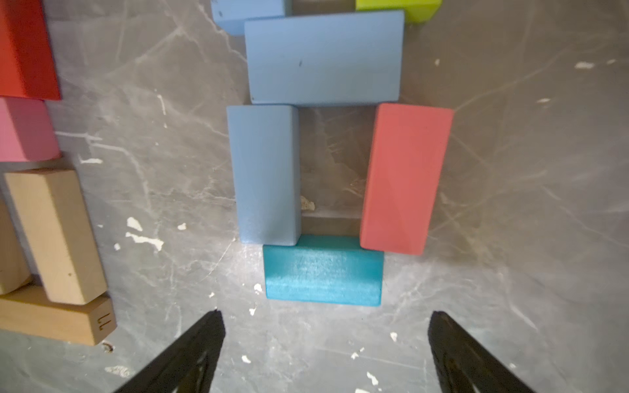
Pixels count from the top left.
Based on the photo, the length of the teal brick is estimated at 2.3 inches.
